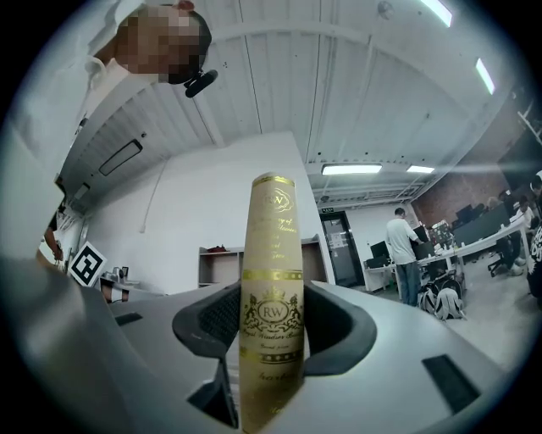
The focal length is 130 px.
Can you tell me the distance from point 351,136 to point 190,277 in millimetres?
2816

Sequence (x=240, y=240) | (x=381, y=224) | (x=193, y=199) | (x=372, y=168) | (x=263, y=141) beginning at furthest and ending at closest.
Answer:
(x=381, y=224)
(x=372, y=168)
(x=263, y=141)
(x=193, y=199)
(x=240, y=240)

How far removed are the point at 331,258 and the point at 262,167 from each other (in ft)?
11.100

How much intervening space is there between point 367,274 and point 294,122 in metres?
4.218

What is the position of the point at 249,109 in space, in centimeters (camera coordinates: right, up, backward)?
(-29.2, 132.6, -129.9)

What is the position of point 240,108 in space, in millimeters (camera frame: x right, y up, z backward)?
(-403, 1323, -1268)

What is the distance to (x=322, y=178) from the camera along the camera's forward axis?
253.9 cm

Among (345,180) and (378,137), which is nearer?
(378,137)

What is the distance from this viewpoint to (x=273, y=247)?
0.097m

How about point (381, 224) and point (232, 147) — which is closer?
point (232, 147)

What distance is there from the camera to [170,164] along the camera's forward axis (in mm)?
1571

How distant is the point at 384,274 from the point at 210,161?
508.4 centimetres

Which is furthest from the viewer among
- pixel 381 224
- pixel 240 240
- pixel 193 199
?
pixel 381 224

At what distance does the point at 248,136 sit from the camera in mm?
1621

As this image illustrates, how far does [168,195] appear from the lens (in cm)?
131.0

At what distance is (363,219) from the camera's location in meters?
3.689

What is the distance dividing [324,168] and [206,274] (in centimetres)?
196.9

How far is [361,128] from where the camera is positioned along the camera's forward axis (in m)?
1.545

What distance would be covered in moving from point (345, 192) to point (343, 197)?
22.99 inches

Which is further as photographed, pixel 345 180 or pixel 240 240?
pixel 345 180

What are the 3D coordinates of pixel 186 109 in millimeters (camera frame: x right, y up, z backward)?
(-1064, 1319, -1116)

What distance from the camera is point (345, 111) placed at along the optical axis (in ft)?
4.360

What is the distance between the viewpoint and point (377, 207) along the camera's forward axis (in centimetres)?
377.7
